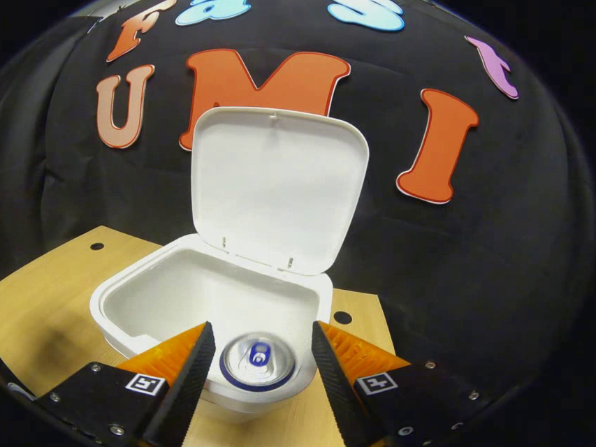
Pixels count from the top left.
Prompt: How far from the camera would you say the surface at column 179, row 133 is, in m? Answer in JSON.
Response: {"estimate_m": 0.416}

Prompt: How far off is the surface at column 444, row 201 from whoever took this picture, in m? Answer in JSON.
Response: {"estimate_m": 0.427}

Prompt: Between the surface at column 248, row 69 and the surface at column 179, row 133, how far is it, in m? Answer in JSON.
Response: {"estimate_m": 0.225}

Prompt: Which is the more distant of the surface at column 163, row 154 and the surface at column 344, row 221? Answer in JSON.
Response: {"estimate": "surface at column 163, row 154"}

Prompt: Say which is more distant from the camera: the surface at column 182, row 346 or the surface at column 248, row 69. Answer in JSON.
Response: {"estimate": "surface at column 248, row 69"}

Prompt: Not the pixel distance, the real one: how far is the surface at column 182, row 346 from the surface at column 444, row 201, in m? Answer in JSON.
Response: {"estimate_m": 0.538}

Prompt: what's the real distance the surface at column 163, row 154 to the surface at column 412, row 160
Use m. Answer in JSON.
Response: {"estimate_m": 0.564}

